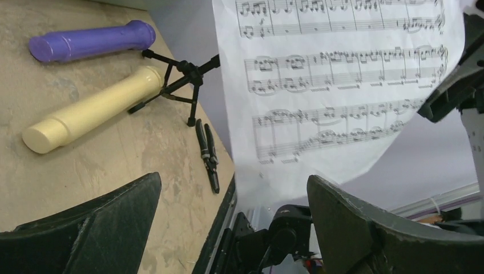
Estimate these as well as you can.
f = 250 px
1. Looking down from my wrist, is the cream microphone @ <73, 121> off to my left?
Yes.
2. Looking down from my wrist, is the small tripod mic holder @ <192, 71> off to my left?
Yes.
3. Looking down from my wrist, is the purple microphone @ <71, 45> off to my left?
Yes.
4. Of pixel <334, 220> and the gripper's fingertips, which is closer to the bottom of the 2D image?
Pixel <334, 220>.
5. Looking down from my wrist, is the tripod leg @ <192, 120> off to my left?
Yes.
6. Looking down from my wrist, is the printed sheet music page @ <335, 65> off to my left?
No.
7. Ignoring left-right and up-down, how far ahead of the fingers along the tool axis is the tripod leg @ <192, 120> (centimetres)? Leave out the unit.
27.9
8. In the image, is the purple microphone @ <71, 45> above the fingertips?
Yes.
